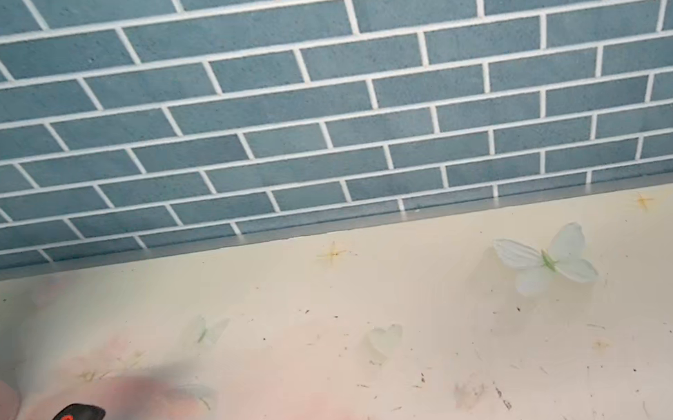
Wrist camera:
Which of the two, the spot at pixel (401, 335) or the spot at pixel (453, 183), is further from the camera?
[A] the spot at pixel (401, 335) [B] the spot at pixel (453, 183)
Answer: B
closer one? the spot at pixel (190, 230) / the spot at pixel (568, 145)
[A] the spot at pixel (190, 230) [B] the spot at pixel (568, 145)
Answer: B
Checking: how far is the spot at pixel (99, 323) from my camera right now?
[A] 120.0 centimeters [B] 61.9 centimeters [C] 232.9 centimeters [D] 31.9 centimeters
Answer: B
the depth at the spot at pixel (473, 139)?
[A] 169.2 centimeters [B] 53.9 centimeters [C] 95.5 centimeters
Answer: B
please estimate depth for the spot at pixel (107, 394)
[A] 553.5 centimeters [B] 256.0 centimeters [C] 54.8 centimeters [D] 118.4 centimeters
Answer: C
